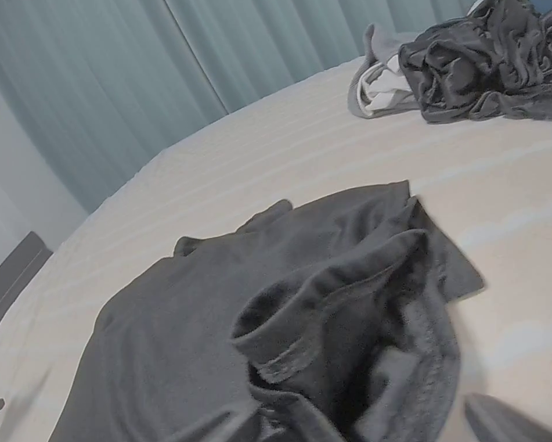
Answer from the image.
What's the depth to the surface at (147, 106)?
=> The surface at (147, 106) sits about 5.8 ft away.
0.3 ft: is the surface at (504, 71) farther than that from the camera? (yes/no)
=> Yes
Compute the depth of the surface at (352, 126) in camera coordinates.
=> Approximately 1.3 ft.
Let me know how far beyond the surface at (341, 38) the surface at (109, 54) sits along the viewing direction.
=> Around 1.0 ft, I think.
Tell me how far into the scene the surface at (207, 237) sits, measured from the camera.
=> Maybe 1.1 ft.
